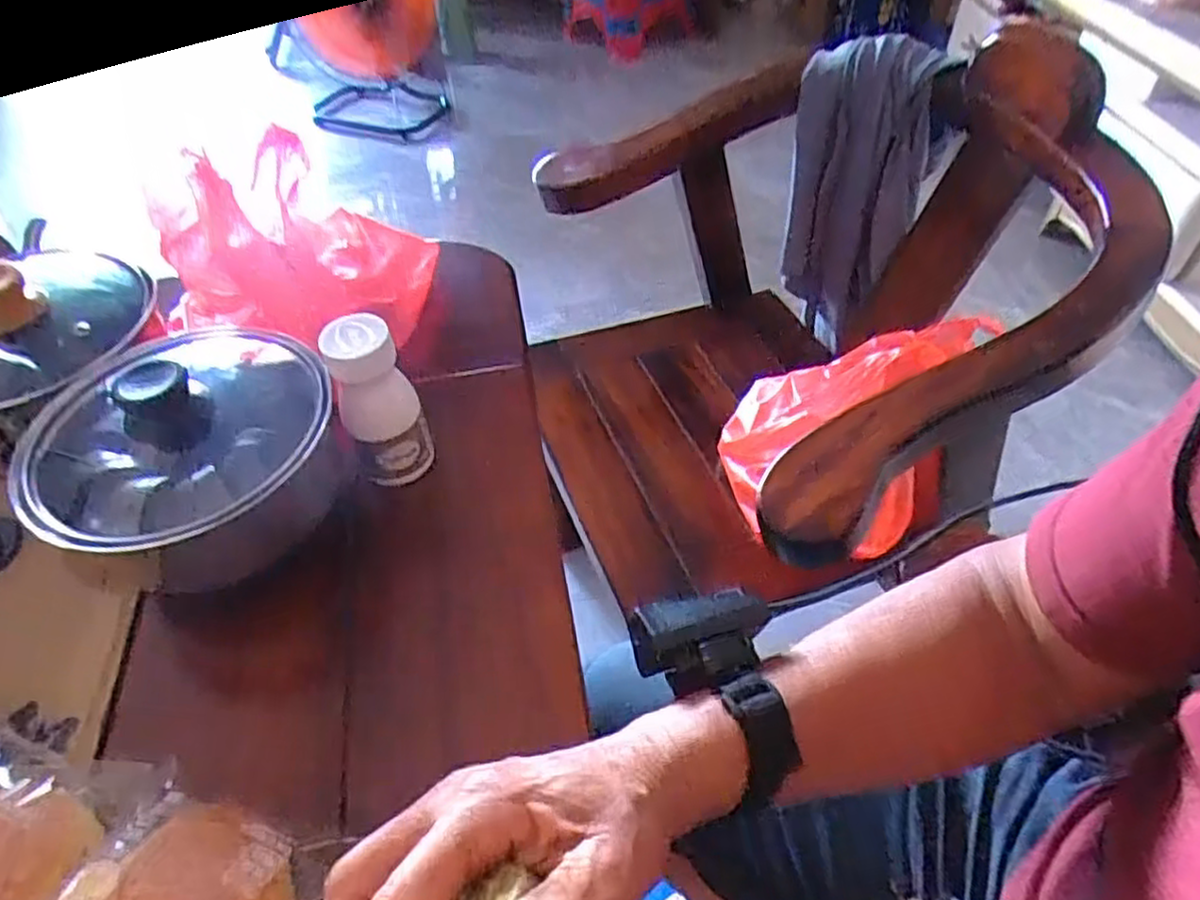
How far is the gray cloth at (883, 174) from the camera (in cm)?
80.6
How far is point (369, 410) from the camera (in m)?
0.441
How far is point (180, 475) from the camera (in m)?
0.366
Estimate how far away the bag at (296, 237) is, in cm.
55.0
